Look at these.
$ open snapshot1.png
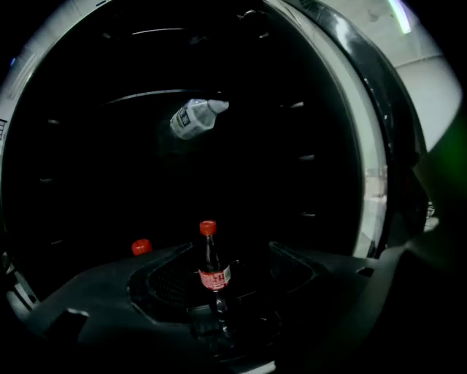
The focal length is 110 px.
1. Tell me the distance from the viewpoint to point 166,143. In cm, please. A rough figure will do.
28
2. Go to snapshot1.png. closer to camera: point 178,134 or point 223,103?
point 223,103
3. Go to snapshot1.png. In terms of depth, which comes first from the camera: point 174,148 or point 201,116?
point 201,116
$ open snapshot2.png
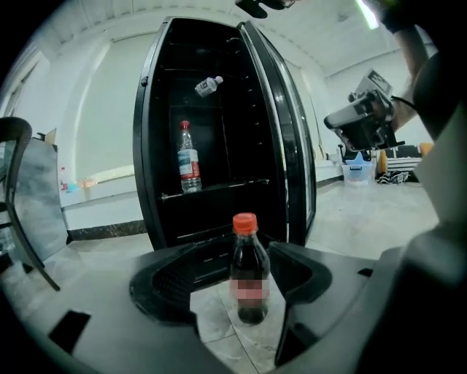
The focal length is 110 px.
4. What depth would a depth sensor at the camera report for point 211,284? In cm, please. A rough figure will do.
23
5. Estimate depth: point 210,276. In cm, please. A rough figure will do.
23
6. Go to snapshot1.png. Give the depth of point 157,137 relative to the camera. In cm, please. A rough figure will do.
27
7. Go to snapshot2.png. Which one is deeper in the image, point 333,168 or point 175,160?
point 333,168
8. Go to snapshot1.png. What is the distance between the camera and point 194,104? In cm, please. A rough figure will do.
16
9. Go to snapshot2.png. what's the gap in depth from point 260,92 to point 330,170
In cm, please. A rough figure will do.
117
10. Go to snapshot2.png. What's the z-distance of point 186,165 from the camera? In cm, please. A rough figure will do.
31
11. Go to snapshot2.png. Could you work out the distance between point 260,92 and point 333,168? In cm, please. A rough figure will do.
207
